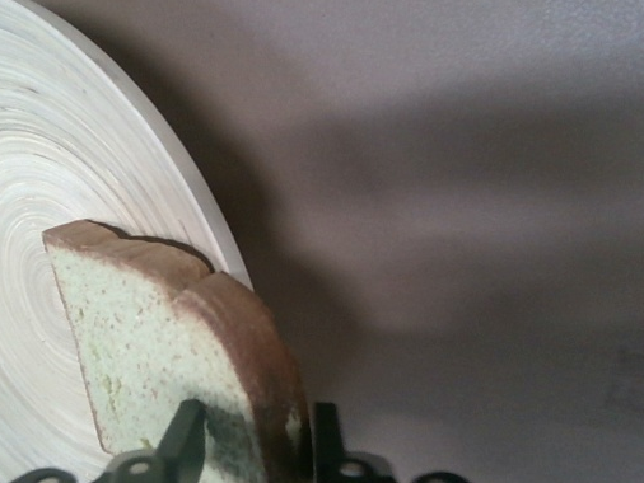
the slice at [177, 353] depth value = 15.5 cm
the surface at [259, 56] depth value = 17.3 cm
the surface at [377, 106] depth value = 16.0 cm
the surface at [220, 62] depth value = 18.1 cm
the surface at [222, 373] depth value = 14.1 cm
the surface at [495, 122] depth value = 14.6 cm
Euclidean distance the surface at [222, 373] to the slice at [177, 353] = 2.3 cm
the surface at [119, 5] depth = 19.4 cm
